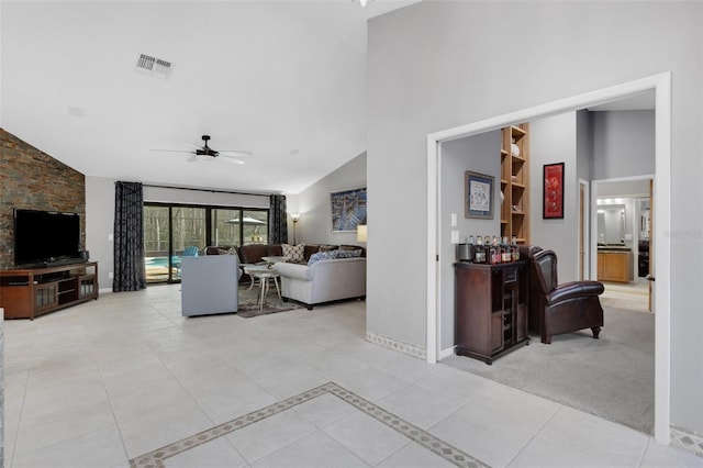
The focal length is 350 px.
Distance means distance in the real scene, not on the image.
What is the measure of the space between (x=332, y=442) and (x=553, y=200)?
5.39 metres

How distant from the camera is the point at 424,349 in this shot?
10.3 ft

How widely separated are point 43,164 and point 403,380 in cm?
676

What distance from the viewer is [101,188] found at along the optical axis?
22.6 ft

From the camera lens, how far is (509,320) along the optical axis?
3385mm

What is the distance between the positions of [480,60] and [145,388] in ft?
11.9

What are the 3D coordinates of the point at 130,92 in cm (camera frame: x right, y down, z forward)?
(-285, -182, 446)

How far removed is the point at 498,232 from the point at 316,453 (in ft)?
9.68

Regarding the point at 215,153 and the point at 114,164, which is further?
the point at 114,164

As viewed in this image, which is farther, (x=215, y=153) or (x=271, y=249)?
(x=271, y=249)

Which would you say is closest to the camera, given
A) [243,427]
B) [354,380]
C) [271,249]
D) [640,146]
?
[243,427]

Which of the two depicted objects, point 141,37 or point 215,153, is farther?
point 215,153

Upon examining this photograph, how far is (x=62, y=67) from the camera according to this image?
12.8ft

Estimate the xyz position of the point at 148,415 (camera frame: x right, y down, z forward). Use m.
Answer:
(-1.30, 1.17, 2.23)

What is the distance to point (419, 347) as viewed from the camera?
3.19 metres

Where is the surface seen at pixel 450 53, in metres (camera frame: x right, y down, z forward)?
(0.85, -1.55, 2.96)

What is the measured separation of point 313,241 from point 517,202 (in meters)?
5.20

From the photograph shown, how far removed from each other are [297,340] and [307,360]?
643mm

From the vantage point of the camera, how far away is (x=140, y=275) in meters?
7.23

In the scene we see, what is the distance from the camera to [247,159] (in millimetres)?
6871

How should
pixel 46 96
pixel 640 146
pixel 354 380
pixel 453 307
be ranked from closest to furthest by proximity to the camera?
1. pixel 354 380
2. pixel 453 307
3. pixel 46 96
4. pixel 640 146

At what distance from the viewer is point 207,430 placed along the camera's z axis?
2.06 meters

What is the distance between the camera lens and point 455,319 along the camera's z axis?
331 cm
